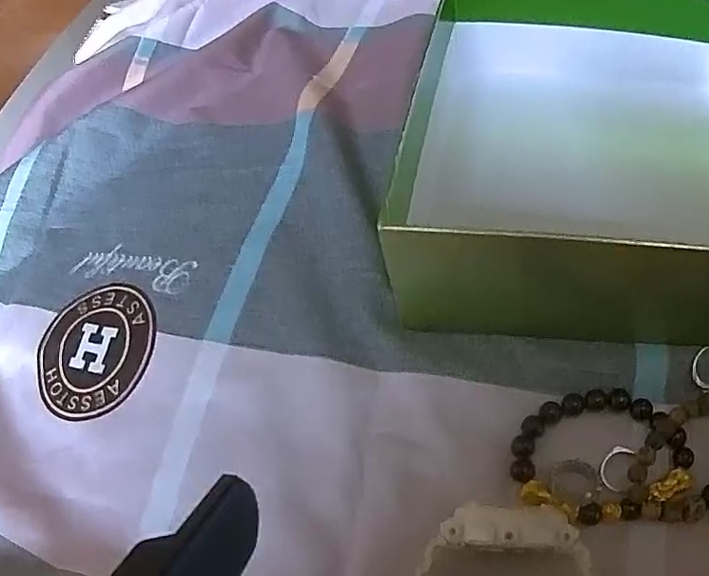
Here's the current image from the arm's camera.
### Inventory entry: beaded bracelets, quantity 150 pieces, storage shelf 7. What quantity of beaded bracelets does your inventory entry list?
150 pieces

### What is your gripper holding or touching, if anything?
My gripper doesn't appear to be holding anything.

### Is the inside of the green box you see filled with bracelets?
No, it looks empty.

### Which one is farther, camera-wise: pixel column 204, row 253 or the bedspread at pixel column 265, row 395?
Pixel column 204, row 253

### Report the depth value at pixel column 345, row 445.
243 mm

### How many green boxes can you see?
There is one green box.

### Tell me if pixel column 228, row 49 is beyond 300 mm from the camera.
Yep

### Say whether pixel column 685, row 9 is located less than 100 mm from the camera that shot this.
Nope

